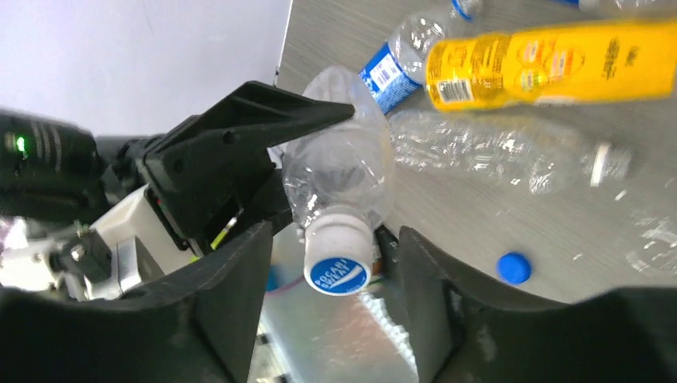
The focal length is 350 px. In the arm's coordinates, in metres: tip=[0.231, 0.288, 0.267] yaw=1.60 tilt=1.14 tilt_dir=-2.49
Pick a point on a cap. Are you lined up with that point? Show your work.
Cap: at (339, 237)
Where the gripper would land if lowered vertically: (333, 231)
Error right in the image ≈ 0.006 m
Error up in the image ≈ -0.001 m
Image right, in the arm's axes = (cos(yaw), sin(yaw)) = (cos(1.60), sin(1.60)) = (-0.029, 1.000)
Image up, in the arm's axes = (-sin(yaw), cos(yaw)) = (-1.000, -0.029)
Move = error right × image right + error up × image up = 0.006 × (-0.029, 1.000) + (-0.001) × (-1.000, -0.029) = (0.001, 0.006) m
Goal = tip + move = (0.231, 0.288) + (0.001, 0.006) = (0.232, 0.294) m
Distance to move = √(0.001² + 0.006²) = 0.006 m
Lined up (within 0.02 m)? 0.006 < 0.02, so yes
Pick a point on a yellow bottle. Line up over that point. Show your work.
Yellow bottle: at (605, 61)
Where the gripper would land if lowered vertically: (333, 231)
Error right in the image ≈ 0.045 m
Error up in the image ≈ 0.099 m
Image right, in the arm's axes = (cos(yaw), sin(yaw)) = (cos(1.60), sin(1.60)) = (-0.029, 1.000)
Image up, in the arm's axes = (-sin(yaw), cos(yaw)) = (-1.000, -0.029)
Move = error right × image right + error up × image up = 0.045 × (-0.029, 1.000) + 0.099 × (-1.000, -0.029) = (-0.100, 0.042) m
Goal = tip + move = (0.231, 0.288) + (-0.100, 0.042) = (0.131, 0.330) m
Distance to move = √((-0.100)² + 0.042²) = 0.108 m
Lined up already (within 0.02 m)? 0.108 ≥ 0.02, so no
